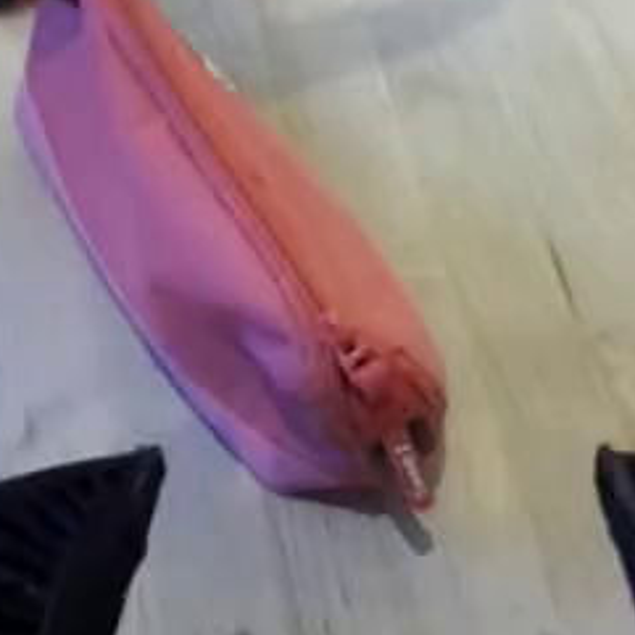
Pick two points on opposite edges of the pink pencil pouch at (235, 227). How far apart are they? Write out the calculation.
Physical size: about 8.0 cm
Edges: (131, 317), (304, 170)
Size in the image = sqrt((304 - 131)^2 + (317 - 170)^2) = 227 px
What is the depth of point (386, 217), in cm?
39.4
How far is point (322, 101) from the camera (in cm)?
41.6
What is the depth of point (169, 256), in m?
0.30
